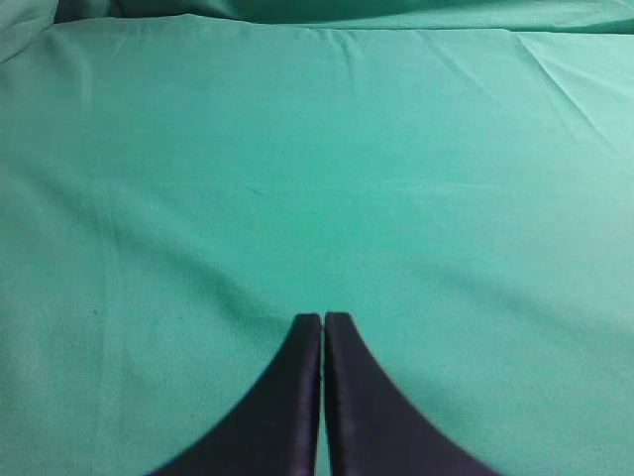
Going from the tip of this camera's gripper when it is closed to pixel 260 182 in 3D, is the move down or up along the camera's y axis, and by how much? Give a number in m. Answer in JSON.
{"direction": "up", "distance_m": 0.059}

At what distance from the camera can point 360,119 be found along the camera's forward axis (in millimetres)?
412

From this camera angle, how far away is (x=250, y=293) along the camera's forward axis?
0.905 feet

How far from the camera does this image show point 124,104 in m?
0.410

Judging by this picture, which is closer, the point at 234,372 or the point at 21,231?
the point at 234,372

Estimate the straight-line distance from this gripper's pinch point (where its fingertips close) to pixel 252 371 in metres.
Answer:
0.134

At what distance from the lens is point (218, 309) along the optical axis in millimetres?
268

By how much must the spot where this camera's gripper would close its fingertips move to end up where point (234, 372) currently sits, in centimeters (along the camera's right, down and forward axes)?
(-4.3, 4.3, 12.3)

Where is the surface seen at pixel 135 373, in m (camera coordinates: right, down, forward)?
(-0.090, 0.075, 0.242)

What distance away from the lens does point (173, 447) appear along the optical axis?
0.219 meters

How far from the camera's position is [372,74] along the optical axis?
0.468m

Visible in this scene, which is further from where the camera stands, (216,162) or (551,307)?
(216,162)

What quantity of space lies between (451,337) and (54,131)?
12.72 inches

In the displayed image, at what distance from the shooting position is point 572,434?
0.754ft

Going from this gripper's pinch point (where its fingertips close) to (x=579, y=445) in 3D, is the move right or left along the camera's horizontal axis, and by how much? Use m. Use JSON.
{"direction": "right", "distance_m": 0.118}

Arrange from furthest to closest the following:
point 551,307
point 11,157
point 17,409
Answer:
point 11,157
point 551,307
point 17,409

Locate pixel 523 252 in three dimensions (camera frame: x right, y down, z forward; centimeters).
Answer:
(13.1, 1.9, 31.1)

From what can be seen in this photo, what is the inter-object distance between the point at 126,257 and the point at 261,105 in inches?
7.43

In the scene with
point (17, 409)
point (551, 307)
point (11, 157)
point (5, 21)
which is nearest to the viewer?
point (17, 409)

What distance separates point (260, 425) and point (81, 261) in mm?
253

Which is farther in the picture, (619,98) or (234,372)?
(619,98)

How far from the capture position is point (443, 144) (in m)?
0.392

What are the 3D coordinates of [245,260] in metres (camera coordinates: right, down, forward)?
(-0.043, 0.023, 0.294)

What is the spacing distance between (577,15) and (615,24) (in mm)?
51

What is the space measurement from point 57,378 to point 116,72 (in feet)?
0.990

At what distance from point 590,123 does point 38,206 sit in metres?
0.437

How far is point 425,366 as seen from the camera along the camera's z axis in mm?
251
